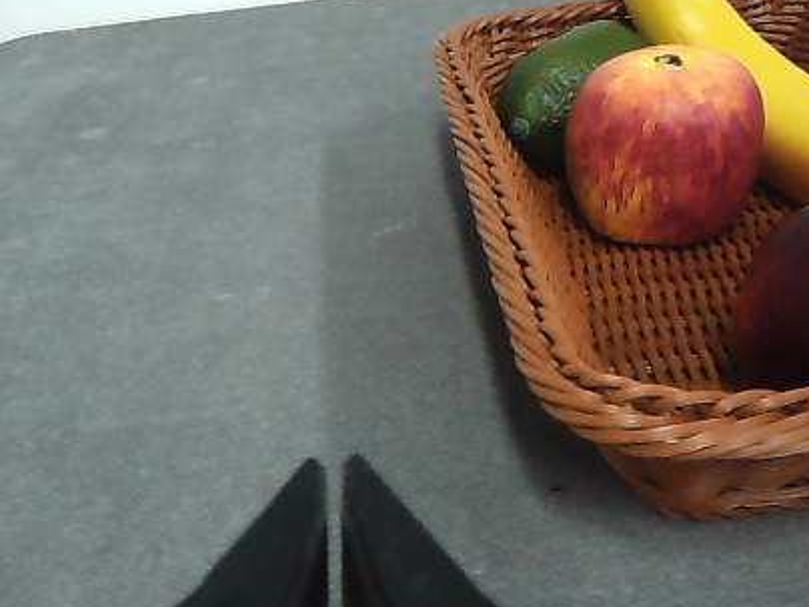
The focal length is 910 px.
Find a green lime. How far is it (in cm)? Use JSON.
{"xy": [559, 87], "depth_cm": 37.2}
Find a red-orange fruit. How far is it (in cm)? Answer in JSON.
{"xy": [665, 143], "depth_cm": 31.0}
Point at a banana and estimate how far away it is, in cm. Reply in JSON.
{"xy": [791, 105], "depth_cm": 34.4}
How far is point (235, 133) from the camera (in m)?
0.509
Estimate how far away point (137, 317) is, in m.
0.365
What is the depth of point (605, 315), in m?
0.316
